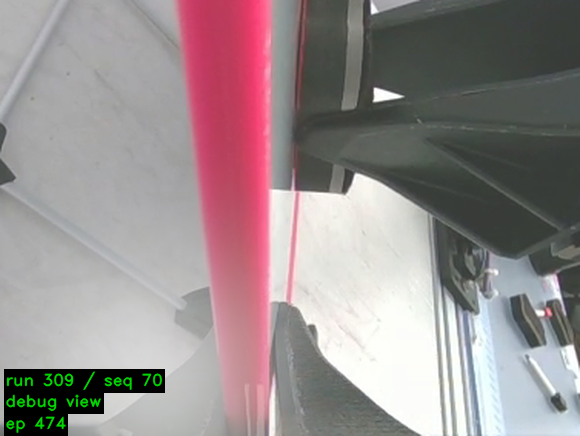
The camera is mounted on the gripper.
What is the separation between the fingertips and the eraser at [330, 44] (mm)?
73
